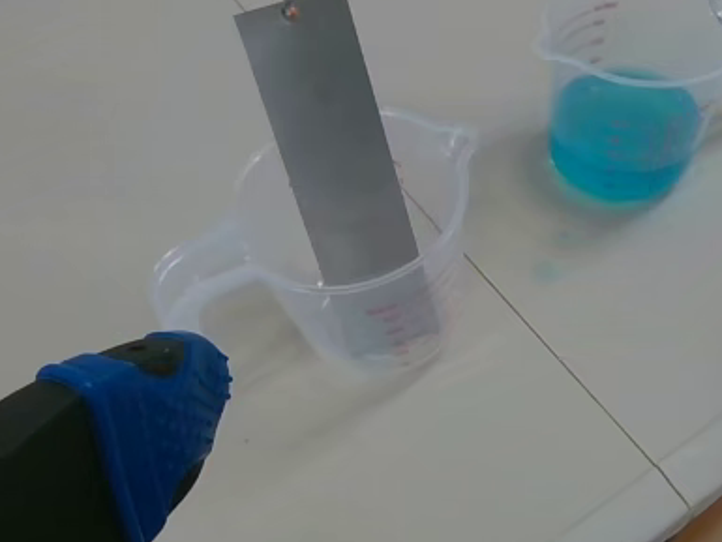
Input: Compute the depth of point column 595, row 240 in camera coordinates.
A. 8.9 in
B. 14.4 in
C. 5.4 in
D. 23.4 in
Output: B
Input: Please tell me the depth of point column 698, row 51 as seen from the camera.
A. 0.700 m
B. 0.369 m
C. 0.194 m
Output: B
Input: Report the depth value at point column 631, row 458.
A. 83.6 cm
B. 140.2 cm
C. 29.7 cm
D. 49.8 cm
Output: C
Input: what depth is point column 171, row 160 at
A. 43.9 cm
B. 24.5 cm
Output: A
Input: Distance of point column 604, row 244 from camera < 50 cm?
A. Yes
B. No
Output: A
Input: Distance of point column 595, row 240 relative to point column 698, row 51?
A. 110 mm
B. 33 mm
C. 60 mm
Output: A
